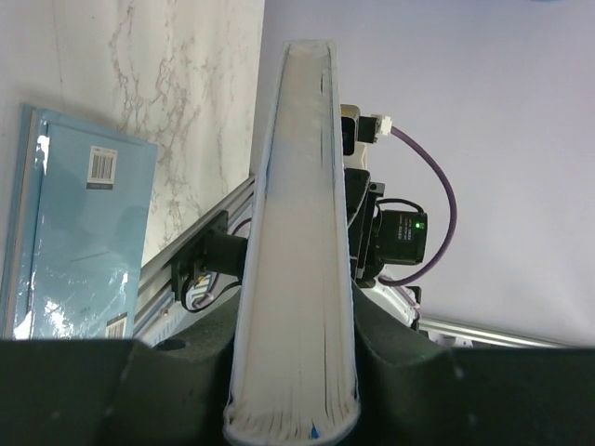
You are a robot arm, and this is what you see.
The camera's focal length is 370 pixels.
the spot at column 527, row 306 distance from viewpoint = 88.2 cm
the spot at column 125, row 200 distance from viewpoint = 32.0 cm
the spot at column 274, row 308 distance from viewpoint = 8.5 cm
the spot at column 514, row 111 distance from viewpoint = 71.5 cm
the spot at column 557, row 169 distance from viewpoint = 74.7 cm
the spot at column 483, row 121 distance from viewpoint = 73.0 cm
